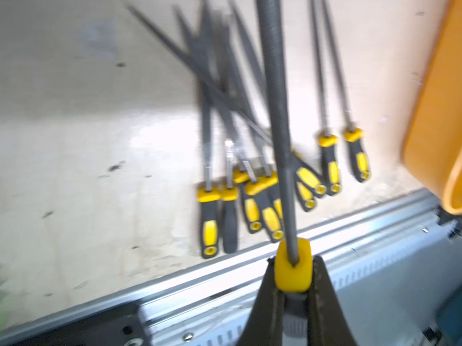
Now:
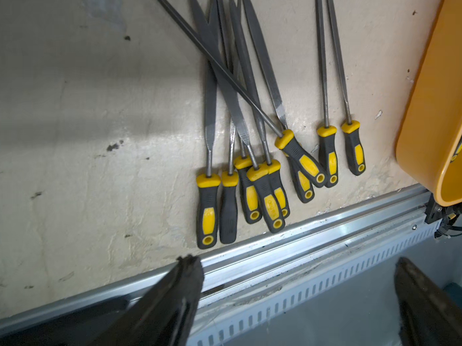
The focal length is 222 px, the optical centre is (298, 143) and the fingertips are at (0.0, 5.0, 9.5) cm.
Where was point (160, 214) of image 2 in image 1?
[165, 226]
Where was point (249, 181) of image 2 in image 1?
[248, 195]
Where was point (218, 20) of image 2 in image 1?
[210, 40]
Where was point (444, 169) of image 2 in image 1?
[454, 175]
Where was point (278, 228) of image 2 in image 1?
[279, 238]
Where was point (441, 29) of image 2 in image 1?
[451, 29]
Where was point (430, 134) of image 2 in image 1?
[438, 140]
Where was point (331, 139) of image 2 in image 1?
[331, 149]
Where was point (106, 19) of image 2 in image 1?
[99, 49]
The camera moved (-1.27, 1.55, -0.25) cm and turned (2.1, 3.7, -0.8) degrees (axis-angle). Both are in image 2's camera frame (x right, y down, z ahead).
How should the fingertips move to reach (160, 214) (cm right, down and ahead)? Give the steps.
Same point in image 1: (165, 226)
Lens distortion: small
Corrected for the turn = (165, 226) rotated by (-2.1, -3.7, 0.8) degrees = (141, 237)
Parallax in y = 237 - 214 = 23 px
Pixels from centre = 237 - 143 = 94 px
Depth = (focal length * move down - pixels from centre * move ahead) / parallax = (222 * 1.55 - 94 * (-0.25)) / 23 = (344.1 - (-23.5)) / 23 = 367.6 / 23 = 16.0 cm
Right of the camera ~ -9.9 cm
Down from the camera ~ 4.8 cm
Offset = (right, down, depth) - fingertips = (-9.9, 4.8, 16.0) - (0.0, 5.0, 9.5) = (-9.9, -0.2, 6.5) cm
Between the fingers? no
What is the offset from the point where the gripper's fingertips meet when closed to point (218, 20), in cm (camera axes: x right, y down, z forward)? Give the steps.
Same point in image 1: (210, 40)
Lens distortion: small, but non-square pixels can throw off triangulation
Estimated depth ~ 13.6 cm
Right of the camera ~ -4.9 cm
Down from the camera ~ -7.0 cm
Offset = (right, down, depth) - fingertips = (-4.9, -7.0, 13.6) - (0.0, 5.0, 9.5) = (-4.9, -12.0, 4.1) cm
Between the fingers? no
